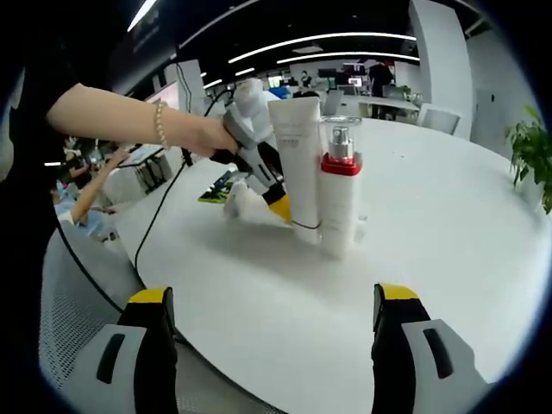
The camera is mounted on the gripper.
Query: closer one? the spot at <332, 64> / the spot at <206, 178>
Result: the spot at <206, 178>
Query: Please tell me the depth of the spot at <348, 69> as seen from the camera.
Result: 347.0cm
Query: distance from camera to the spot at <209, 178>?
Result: 52.5cm
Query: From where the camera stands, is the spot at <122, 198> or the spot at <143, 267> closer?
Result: the spot at <143, 267>
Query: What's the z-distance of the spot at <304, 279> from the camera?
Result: 20.9cm
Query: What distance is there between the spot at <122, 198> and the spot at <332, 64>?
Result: 567.3cm
